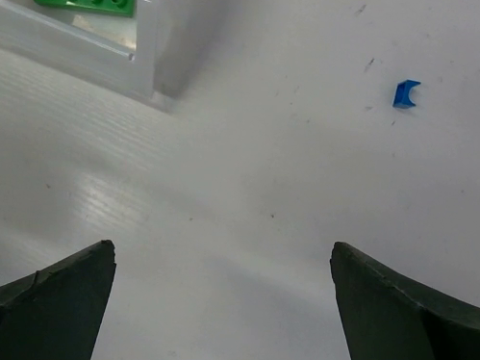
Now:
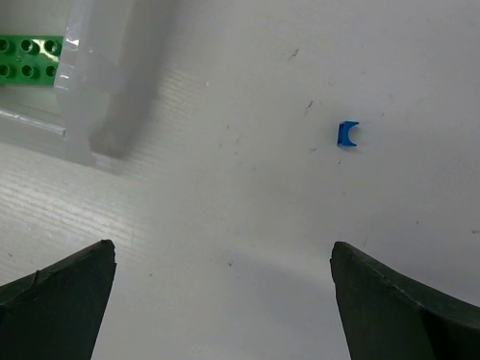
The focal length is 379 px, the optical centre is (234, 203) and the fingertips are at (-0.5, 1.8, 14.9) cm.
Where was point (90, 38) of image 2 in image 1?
out of view
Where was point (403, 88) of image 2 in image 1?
[464, 54]
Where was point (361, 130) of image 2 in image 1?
[418, 93]
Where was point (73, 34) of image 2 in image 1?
out of view
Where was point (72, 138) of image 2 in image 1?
[141, 60]
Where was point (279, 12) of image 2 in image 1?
out of view
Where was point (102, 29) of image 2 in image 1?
out of view
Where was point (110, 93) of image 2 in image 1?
[174, 25]
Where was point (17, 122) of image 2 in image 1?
[83, 41]
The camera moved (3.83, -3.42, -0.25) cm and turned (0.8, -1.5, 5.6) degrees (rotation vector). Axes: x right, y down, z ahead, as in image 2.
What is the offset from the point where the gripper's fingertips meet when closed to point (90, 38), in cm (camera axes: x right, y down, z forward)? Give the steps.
Match in image 1: out of view, so can't triangulate
Depth ≈ 18.7 cm
Right of the camera = (x - centre x) × depth / focal length = (90 - 234) × 18.7 / 379 = -7.1 cm
Down from the camera = (y - centre y) × depth / focal length = (38 - 203) × 18.7 / 379 = -8.1 cm
From the fingertips = (right, down, depth) - fingertips = (-7.1, -8.1, 18.7) - (-0.5, 1.8, 14.9) = (-6.6, -9.9, 3.8) cm
Would the fingertips close on that exact spot? no
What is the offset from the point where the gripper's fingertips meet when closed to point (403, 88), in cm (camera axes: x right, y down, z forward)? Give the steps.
Match in image 1: (464, 54)
Lens distortion: small
With the camera's turn undone = (464, 54) rotated by (-0.8, 1.5, -5.6) degrees = (461, 35)
Shift in x = 461 - 403 = 58 px
Pixels from centre = 461 - 234 = 227 px
Depth = (focal length × move right - pixels from centre × move ahead) / shift = (379 × 3.83 - 227 × (-0.25)) / 58 = (1451.57 - (-56.75)) / 58 = 1508.32 / 58 = 26.0 cm
Right of the camera ≈ 11.7 cm
Down from the camera ≈ -8.0 cm
From the fingertips = (right, down, depth) - fingertips = (11.7, -8.0, 26.0) - (-0.5, 1.8, 14.9) = (12.2, -9.8, 11.1) cm
Would the fingertips close on that exact spot? no
